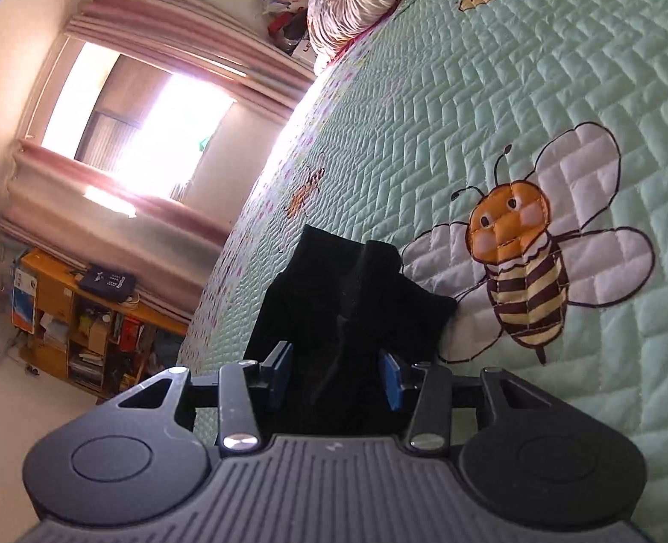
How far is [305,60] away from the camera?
1.722 m

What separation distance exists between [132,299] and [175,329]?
0.400m

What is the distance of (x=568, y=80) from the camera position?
0.377ft

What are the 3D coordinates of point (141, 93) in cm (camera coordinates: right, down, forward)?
(-178.5, -165.3, 222.5)

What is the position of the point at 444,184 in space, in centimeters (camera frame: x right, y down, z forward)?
(7.0, -5.5, 18.9)

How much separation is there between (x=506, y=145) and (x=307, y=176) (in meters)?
0.412

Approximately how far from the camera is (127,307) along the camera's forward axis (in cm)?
190.5

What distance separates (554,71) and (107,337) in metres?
2.613

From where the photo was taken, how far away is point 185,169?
2.174 meters

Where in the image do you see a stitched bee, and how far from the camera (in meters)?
[519, 259], 0.121 meters

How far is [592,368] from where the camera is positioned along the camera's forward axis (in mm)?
76

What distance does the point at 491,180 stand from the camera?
0.153 m

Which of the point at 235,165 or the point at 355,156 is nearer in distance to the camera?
the point at 355,156

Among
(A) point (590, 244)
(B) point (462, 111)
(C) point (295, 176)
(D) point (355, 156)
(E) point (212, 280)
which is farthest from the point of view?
(E) point (212, 280)

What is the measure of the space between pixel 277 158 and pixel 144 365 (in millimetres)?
1888

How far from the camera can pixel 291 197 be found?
22.12 inches

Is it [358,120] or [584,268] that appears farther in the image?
[358,120]

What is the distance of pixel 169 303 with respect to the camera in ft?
7.125
